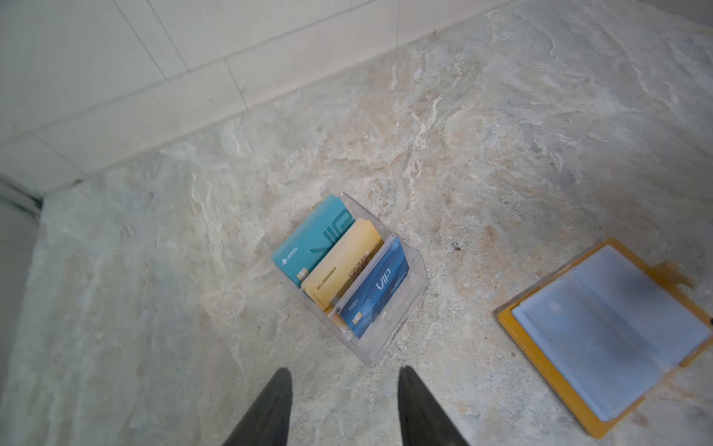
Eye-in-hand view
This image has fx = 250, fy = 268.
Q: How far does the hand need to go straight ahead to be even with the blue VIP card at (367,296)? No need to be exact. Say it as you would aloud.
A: Five inches.
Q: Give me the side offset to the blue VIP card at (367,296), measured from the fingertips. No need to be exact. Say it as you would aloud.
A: Right one inch.
